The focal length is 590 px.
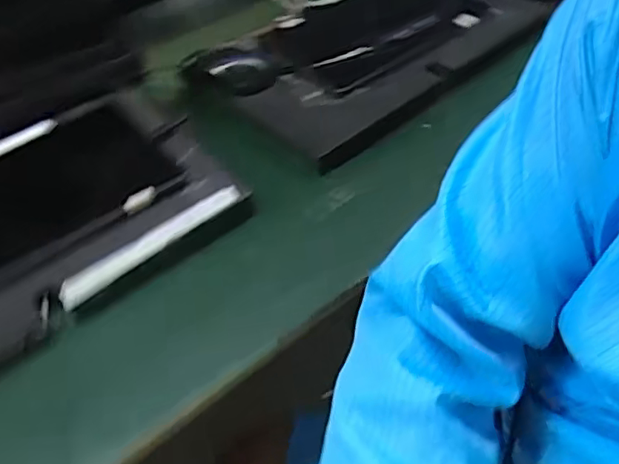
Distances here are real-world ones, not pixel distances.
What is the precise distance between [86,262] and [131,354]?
8.9cm

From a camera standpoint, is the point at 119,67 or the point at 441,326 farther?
the point at 119,67

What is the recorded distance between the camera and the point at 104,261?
0.51 meters

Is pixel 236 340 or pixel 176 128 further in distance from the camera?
pixel 176 128

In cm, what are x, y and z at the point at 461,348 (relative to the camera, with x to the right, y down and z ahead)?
(9.6, 7.3, 36.7)

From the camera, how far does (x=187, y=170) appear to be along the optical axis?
22.32 inches

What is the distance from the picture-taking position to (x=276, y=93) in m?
0.67

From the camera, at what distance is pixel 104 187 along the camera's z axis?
717 mm

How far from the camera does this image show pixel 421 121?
2.047ft

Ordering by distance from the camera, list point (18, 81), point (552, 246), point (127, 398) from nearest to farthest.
point (552, 246), point (127, 398), point (18, 81)

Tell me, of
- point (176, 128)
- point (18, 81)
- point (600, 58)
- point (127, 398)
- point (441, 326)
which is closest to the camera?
point (600, 58)

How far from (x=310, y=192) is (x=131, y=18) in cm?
61.4

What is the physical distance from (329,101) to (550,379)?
365 millimetres

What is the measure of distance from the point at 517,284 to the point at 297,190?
0.912 feet

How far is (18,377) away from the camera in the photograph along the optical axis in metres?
0.47

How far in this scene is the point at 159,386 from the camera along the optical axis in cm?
51.3

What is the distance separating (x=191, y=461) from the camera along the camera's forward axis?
0.56 m

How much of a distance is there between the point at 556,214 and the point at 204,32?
67.7 cm

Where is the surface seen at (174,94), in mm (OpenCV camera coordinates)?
(-157, -160, 703)

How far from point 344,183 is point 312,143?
0.06 metres

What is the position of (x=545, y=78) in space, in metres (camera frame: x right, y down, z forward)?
(0.125, -0.081, 0.310)

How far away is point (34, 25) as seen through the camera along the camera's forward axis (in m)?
0.95

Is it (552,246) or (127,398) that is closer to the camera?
(552,246)
